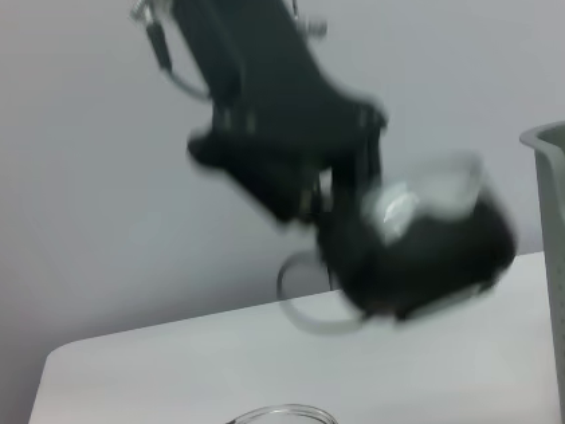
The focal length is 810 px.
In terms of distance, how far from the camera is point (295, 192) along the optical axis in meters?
0.395

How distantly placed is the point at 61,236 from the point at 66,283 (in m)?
0.049

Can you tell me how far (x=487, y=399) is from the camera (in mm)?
576

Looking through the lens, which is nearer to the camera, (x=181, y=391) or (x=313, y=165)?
(x=313, y=165)

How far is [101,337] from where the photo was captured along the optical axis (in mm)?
792

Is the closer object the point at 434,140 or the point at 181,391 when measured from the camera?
the point at 181,391

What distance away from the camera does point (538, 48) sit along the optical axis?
31.98 inches

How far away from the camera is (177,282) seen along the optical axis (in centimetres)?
83.0

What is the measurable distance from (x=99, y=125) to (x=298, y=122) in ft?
1.412

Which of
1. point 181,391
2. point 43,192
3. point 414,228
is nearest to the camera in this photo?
point 414,228

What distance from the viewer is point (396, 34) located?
31.44 inches

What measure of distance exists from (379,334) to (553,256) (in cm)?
27.3

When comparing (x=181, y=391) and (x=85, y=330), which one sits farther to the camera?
(x=85, y=330)

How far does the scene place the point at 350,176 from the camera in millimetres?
396

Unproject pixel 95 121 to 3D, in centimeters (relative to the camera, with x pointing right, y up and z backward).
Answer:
(-17.8, 8.7, -77.6)

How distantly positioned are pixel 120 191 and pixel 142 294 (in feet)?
0.360

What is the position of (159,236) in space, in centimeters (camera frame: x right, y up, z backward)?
(-12.4, -2.5, -81.5)

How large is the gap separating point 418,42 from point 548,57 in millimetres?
133

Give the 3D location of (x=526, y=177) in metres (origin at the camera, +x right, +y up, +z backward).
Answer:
(0.256, 0.036, -0.853)

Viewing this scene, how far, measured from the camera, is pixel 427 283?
37.4 cm

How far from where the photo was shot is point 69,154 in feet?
2.557

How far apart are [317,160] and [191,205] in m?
0.437

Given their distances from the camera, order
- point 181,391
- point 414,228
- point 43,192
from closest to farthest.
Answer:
point 414,228
point 181,391
point 43,192
